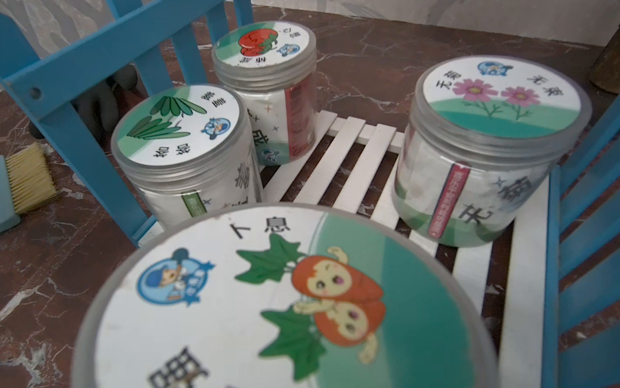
depth reading for the point at x=36, y=312 (mm) = 204
the point at x=151, y=7 z-depth (mm) = 186
the point at x=440, y=250 camera depth (mm) = 220
depth of the point at x=516, y=300 (mm) = 189
